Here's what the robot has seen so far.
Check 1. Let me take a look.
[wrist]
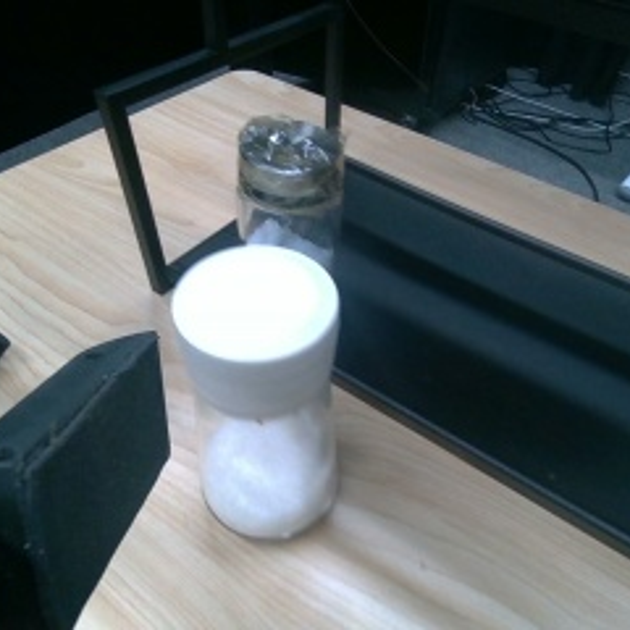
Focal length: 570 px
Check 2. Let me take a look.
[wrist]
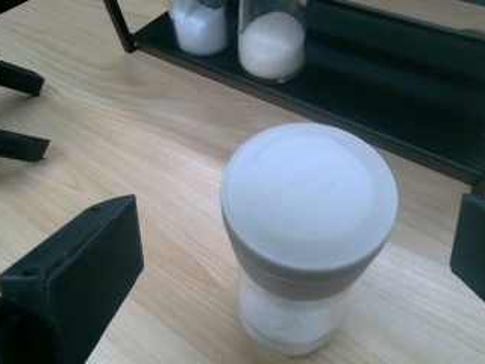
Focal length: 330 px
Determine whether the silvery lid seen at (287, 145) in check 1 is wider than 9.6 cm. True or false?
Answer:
False.
